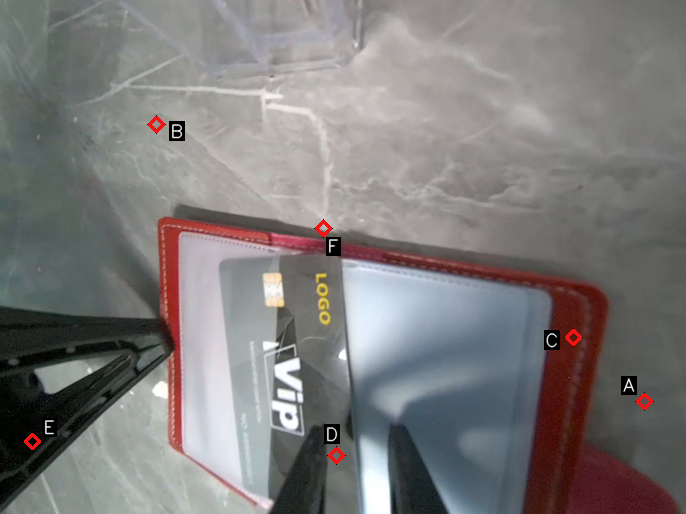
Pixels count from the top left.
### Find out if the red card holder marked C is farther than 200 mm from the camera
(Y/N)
N.

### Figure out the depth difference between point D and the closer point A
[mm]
31 mm.

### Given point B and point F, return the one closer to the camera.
Point F.

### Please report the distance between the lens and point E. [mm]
126 mm.

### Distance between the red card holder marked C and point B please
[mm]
170 mm.

